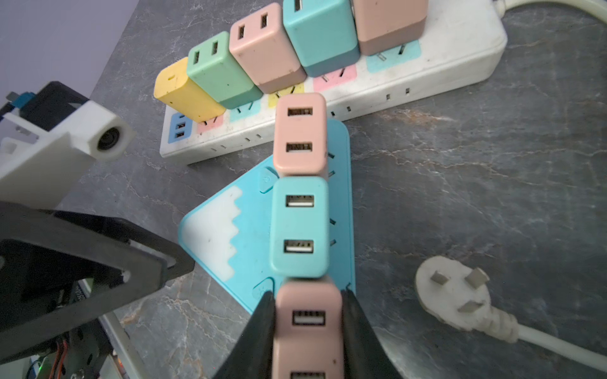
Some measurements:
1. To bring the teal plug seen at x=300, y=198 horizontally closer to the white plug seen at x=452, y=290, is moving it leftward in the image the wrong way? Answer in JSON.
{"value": "yes"}
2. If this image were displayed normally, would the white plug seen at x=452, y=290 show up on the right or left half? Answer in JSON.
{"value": "right"}
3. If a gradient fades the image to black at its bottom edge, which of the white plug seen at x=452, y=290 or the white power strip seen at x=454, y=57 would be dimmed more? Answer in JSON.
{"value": "the white plug"}
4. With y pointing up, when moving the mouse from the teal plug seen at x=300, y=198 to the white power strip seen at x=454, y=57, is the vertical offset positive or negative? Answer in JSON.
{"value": "positive"}
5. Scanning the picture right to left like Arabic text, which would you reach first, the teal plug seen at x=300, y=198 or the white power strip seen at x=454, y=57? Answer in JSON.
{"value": "the white power strip"}
